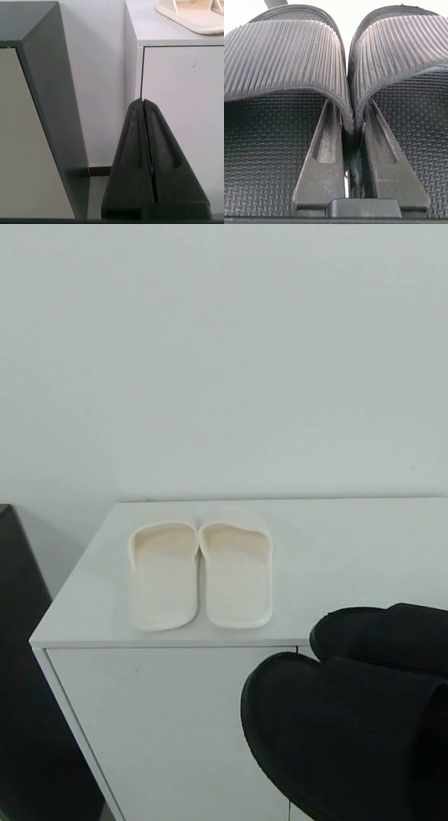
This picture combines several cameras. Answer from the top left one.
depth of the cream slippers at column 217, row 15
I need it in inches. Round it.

approx. 12 in

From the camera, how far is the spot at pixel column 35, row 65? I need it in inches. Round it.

approx. 13 in

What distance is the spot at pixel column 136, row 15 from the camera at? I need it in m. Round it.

approx. 0.34 m

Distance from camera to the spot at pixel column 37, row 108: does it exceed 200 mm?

yes

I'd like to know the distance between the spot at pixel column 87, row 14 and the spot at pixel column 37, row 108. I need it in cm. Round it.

approx. 25 cm

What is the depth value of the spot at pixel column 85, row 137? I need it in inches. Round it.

approx. 30 in

